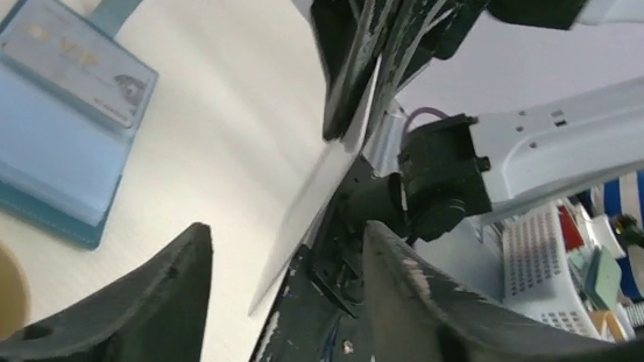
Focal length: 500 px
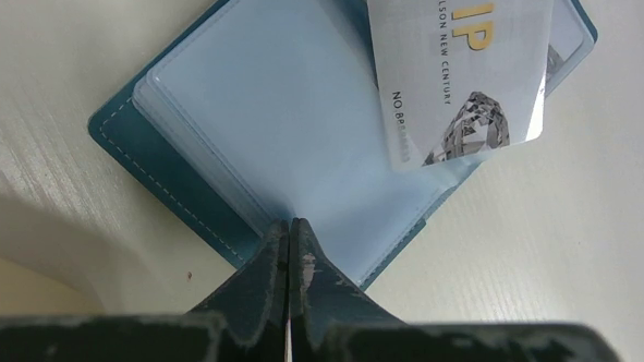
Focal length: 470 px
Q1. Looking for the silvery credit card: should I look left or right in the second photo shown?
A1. right

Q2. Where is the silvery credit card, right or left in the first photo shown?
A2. left

